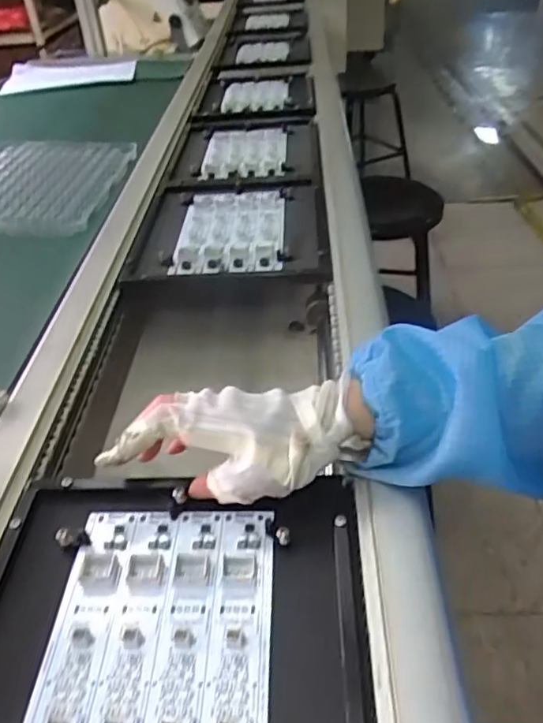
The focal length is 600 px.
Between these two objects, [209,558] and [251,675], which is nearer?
[251,675]

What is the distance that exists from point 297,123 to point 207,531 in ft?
2.690

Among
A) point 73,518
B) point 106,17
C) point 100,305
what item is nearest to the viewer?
point 73,518

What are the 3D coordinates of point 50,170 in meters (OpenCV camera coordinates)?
(-0.318, -0.275, 0.843)

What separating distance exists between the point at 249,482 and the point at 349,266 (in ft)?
1.038

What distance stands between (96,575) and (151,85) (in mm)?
1271

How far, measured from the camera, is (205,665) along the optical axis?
1.116 ft

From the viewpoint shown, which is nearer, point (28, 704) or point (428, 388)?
point (28, 704)

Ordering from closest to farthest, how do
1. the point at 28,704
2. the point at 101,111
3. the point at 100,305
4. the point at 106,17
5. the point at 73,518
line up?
the point at 28,704
the point at 73,518
the point at 100,305
the point at 101,111
the point at 106,17

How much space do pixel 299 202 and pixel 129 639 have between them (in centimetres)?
58.0

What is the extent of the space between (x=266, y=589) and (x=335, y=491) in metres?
0.085

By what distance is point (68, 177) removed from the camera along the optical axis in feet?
2.700

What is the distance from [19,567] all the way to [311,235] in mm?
497

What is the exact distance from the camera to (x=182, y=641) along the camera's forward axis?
0.350 metres

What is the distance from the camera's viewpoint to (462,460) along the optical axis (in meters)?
0.380

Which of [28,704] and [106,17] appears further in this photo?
[106,17]

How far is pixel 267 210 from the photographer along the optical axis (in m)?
0.772

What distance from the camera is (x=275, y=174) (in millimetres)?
854

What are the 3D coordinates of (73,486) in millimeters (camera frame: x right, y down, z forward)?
(-143, 90, 433)

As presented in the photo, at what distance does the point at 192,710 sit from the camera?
1.058ft

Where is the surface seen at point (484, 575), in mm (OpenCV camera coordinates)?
(393, 395, 1124)

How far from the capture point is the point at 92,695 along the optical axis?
331 mm

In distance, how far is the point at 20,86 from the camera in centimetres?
135.4
